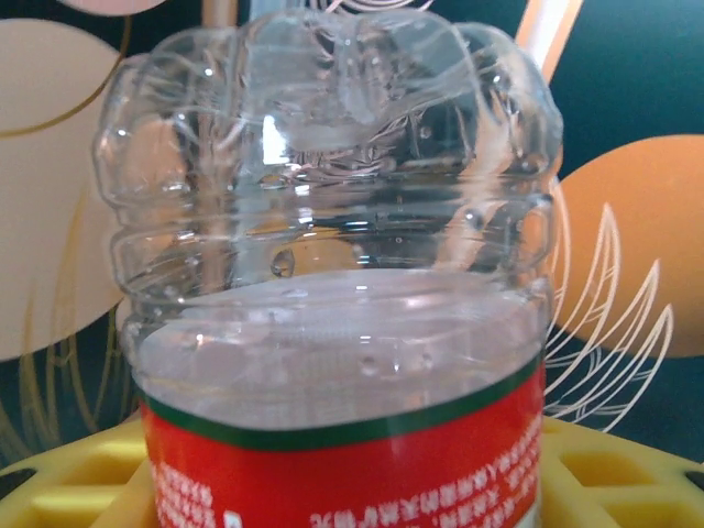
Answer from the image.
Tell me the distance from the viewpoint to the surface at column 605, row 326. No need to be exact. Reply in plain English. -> It's roughly 46 centimetres from the lens.
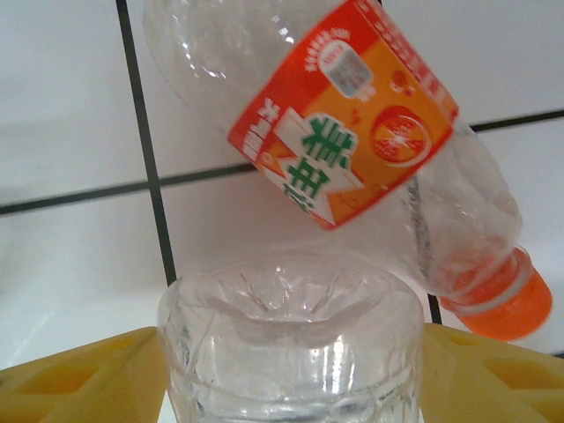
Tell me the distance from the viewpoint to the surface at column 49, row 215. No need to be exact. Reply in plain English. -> It's roughly 13 centimetres from the lens.
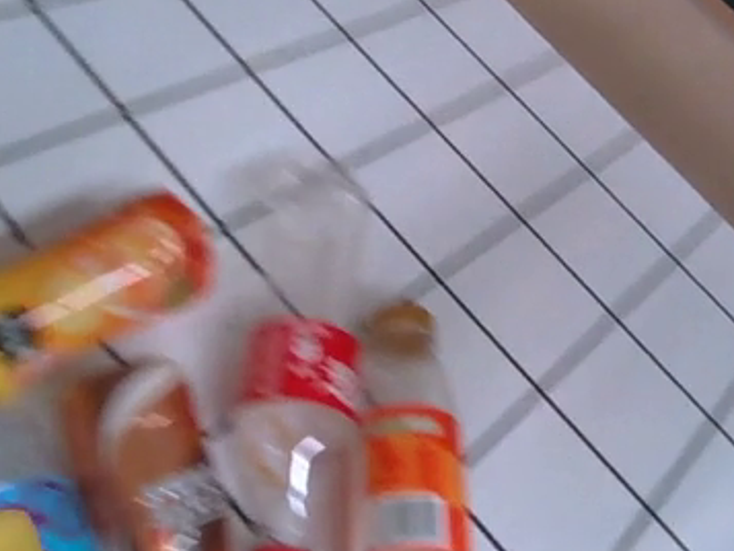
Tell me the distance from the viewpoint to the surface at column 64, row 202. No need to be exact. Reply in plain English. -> It's roughly 47 centimetres from the lens.
